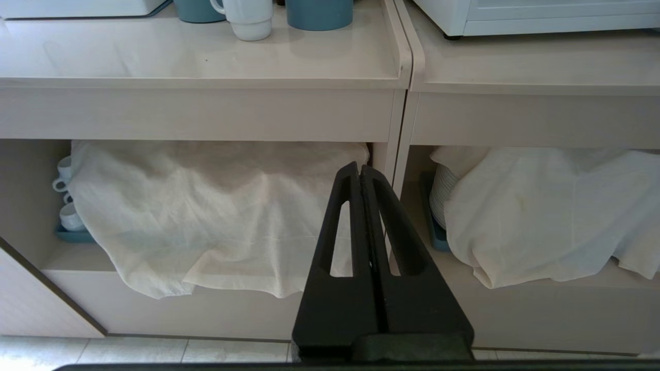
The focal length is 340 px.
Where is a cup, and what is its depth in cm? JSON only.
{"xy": [69, 218], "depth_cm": 83.3}
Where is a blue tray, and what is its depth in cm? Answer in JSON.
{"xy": [436, 231], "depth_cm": 84.0}
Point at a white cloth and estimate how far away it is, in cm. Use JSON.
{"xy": [202, 210], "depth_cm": 75.8}
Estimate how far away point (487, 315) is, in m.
0.87
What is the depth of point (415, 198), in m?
0.95
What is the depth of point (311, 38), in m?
0.54
